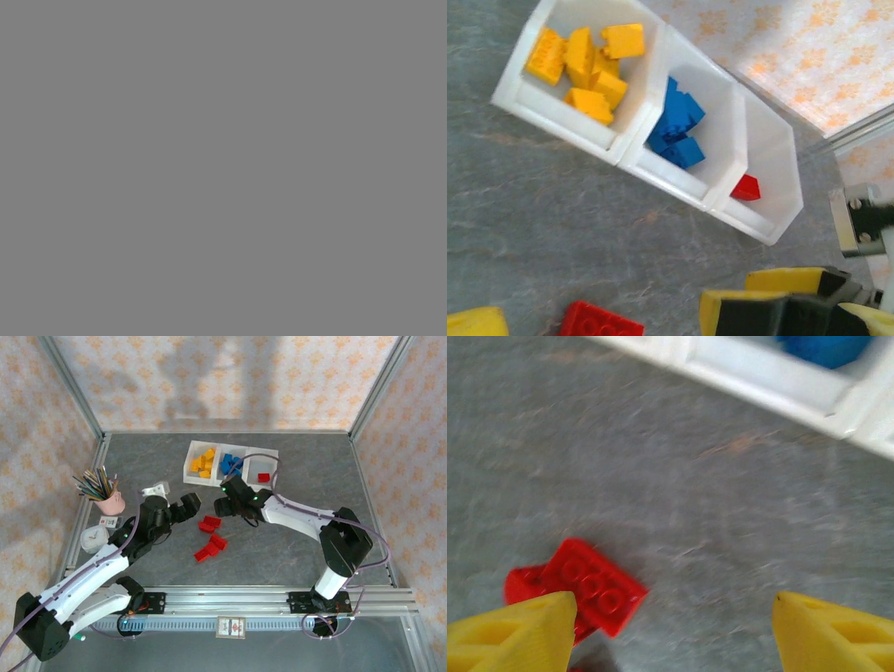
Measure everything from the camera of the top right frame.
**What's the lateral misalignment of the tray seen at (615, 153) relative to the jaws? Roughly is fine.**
left by 5 centimetres

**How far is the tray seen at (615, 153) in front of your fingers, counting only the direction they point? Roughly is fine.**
23 centimetres

